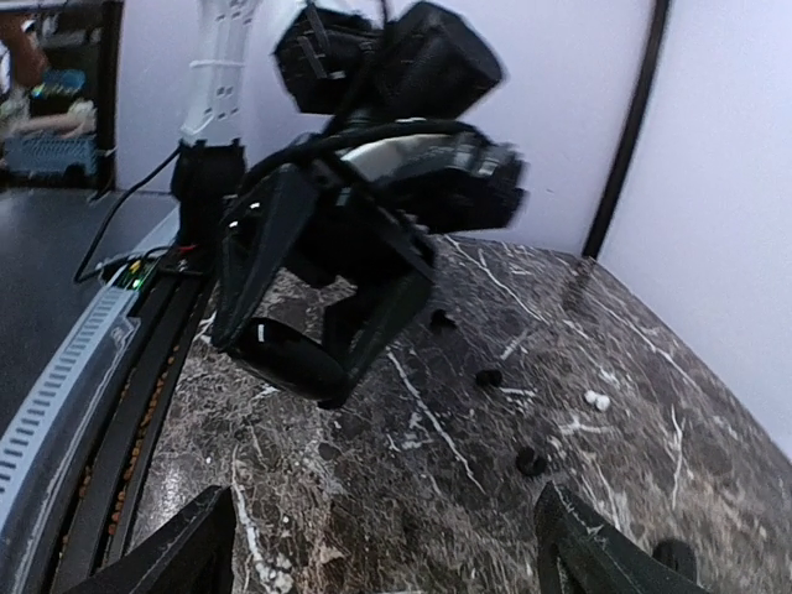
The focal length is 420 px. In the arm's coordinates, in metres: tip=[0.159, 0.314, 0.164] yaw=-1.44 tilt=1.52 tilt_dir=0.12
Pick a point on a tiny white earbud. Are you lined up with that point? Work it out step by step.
Tiny white earbud: at (600, 402)
Where the gripper would land, going straight down: below the image
Error right in the image: about 0.257 m
Error up in the image: about 0.234 m
Image right, in the arm's axes = (cos(yaw), sin(yaw)) = (cos(-1.44), sin(-1.44)) = (0.130, -0.991)
Image up, in the arm's axes = (-sin(yaw), cos(yaw)) = (0.991, 0.130)
Move = error right * image right + error up * image up = 0.257 * (0.130, -0.991) + 0.234 * (0.991, 0.130) = (0.265, -0.224) m
Goal = tip + move = (0.159, 0.314) + (0.265, -0.224) = (0.424, 0.090) m
Distance to move = sqrt(0.265^2 + (-0.224)^2) = 0.347 m
Lined up (within 0.02 m)? 0.347 >= 0.02, so no
